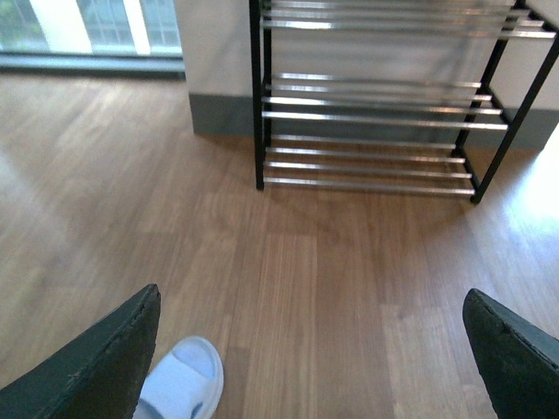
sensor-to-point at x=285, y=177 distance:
88.4 cm.
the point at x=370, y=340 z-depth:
59.8 cm.
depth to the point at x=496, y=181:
88.6 cm.
